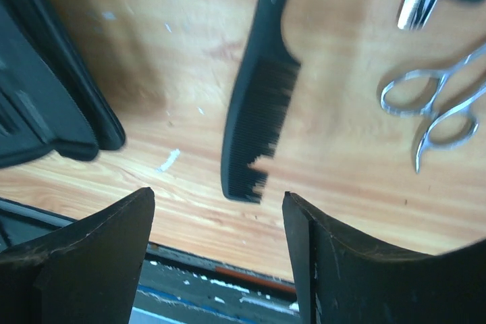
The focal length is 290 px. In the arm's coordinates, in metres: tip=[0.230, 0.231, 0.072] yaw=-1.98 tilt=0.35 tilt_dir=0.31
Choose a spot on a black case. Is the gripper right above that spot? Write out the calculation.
Black case: pixel (28, 108)
Spot straight below the gripper: (241, 137)
Gap right in the picture ≈ -0.166 m
Gap up in the picture ≈ 0.009 m
Picture right, in the arm's axes = (cos(yaw), sin(yaw)) = (cos(-1.98), sin(-1.98)) = (-0.398, -0.917)
Picture up, in the arm's axes = (-sin(yaw), cos(yaw)) = (0.917, -0.398)
Move = gap right * picture right + gap up * picture up = -0.166 * (-0.398, -0.917) + 0.009 * (0.917, -0.398) = (0.074, 0.149) m
Goal = tip + move = (0.230, 0.231) + (0.074, 0.149) = (0.304, 0.380) m
Distance to move = sqrt(0.074^2 + 0.149^2) = 0.166 m
Lined up (within 0.02 m)? 0.166 >= 0.02, so no
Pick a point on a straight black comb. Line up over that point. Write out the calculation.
Straight black comb: pixel (266, 79)
Spot straight below the gripper: (241, 137)
Gap right in the picture ≈ 0.014 m
Gap up in the picture ≈ 0.041 m
Picture right, in the arm's axes = (cos(yaw), sin(yaw)) = (cos(-1.98), sin(-1.98)) = (-0.398, -0.917)
Picture up, in the arm's axes = (-sin(yaw), cos(yaw)) = (0.917, -0.398)
Move = gap right * picture right + gap up * picture up = 0.014 * (-0.398, -0.917) + 0.041 * (0.917, -0.398) = (0.032, -0.029) m
Goal = tip + move = (0.230, 0.231) + (0.032, -0.029) = (0.262, 0.202) m
Distance to move = sqrt(0.032^2 + (-0.029)^2) = 0.043 m
Lined up already (within 0.02 m)? 0.043 >= 0.02, so no
